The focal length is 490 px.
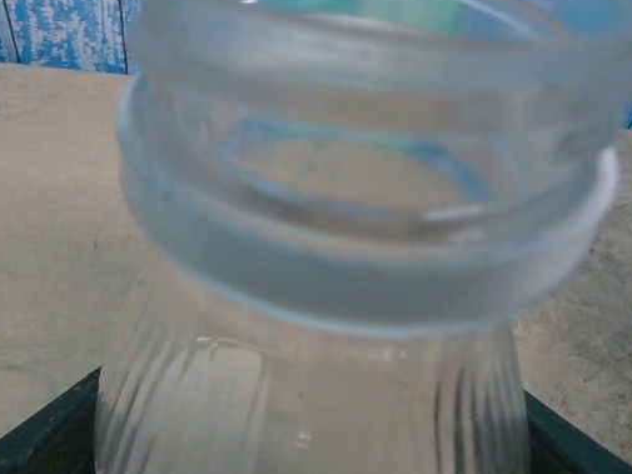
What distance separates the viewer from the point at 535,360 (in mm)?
259

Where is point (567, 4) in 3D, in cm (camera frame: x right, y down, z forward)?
(20.1, -18.7, 39.3)

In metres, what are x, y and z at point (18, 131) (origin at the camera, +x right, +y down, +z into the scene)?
(-0.211, -0.074, 0.331)

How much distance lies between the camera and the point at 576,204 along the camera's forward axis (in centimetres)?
36.3

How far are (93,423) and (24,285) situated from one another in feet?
0.658

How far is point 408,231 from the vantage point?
307mm

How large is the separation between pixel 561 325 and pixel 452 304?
60 mm

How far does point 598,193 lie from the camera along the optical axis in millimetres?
376

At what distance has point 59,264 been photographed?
10.08 inches

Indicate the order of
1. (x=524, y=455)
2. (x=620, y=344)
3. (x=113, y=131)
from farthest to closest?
(x=113, y=131)
(x=620, y=344)
(x=524, y=455)

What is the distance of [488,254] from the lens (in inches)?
12.04

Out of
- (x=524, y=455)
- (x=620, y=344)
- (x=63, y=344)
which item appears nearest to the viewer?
(x=524, y=455)

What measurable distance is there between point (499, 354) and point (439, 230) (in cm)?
8.8

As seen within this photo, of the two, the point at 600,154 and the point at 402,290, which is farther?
the point at 600,154

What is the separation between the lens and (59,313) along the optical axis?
0.772 ft

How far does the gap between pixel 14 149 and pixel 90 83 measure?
3.98 inches

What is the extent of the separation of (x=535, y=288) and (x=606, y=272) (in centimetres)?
5.7

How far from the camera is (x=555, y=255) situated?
319 mm

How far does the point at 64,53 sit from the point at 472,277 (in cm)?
38.0

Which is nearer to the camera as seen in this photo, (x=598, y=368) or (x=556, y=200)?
(x=598, y=368)

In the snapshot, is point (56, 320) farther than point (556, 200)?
No

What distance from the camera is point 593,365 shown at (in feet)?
0.863

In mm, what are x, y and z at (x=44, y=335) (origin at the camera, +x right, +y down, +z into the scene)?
(-129, 47, 226)
